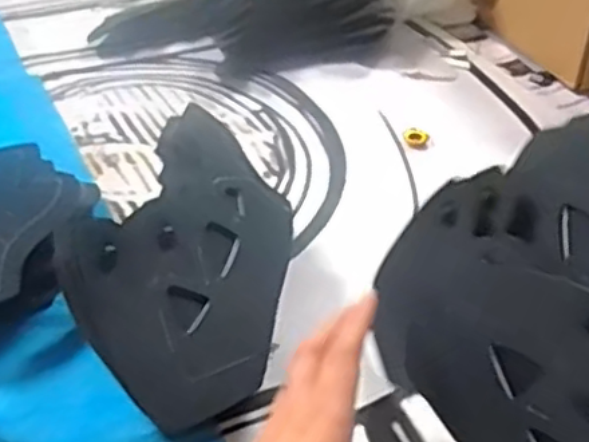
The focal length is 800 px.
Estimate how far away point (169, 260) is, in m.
0.480
